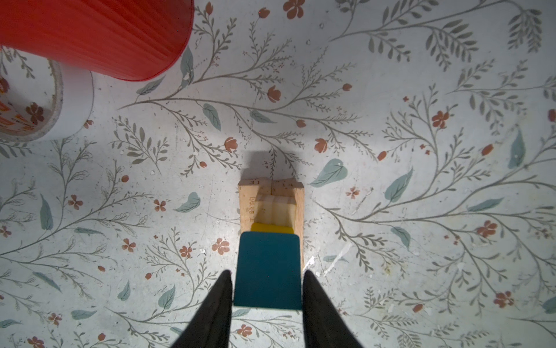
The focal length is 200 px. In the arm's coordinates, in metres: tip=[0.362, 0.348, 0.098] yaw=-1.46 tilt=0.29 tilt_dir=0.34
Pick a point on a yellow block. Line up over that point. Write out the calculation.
Yellow block: at (257, 225)
Going straight down, the gripper lands at: (265, 281)
Error right in the image ≈ -0.009 m
Error up in the image ≈ 0.008 m
Image right, in the arm's axes = (cos(yaw), sin(yaw)) = (cos(-1.46), sin(-1.46)) = (0.111, -0.994)
Image up, in the arm's axes = (-sin(yaw), cos(yaw)) = (0.994, 0.111)
Move = error right × image right + error up × image up = -0.009 × (0.111, -0.994) + 0.008 × (0.994, 0.111) = (0.007, 0.010) m
Goal = tip + move = (0.362, 0.348) + (0.007, 0.010) = (0.369, 0.358) m
Length of the move = √(0.007² + 0.010²) = 0.012 m
Already lined up (within 0.02 m)? 0.012 < 0.02, so yes
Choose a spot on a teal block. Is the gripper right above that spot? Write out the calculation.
Teal block: at (255, 274)
Going straight down, the gripper lands at: (265, 281)
Error right in the image ≈ -0.004 m
Error up in the image ≈ 0.008 m
Image right, in the arm's axes = (cos(yaw), sin(yaw)) = (cos(-1.46), sin(-1.46)) = (0.111, -0.994)
Image up, in the arm's axes = (-sin(yaw), cos(yaw)) = (0.994, 0.111)
Move = error right × image right + error up × image up = -0.004 × (0.111, -0.994) + 0.008 × (0.994, 0.111) = (0.008, 0.005) m
Goal = tip + move = (0.362, 0.348) + (0.008, 0.005) = (0.370, 0.353) m
Length of the move = √(0.008² + 0.005²) = 0.009 m
Lined up (within 0.02 m)? 0.009 < 0.02, so yes
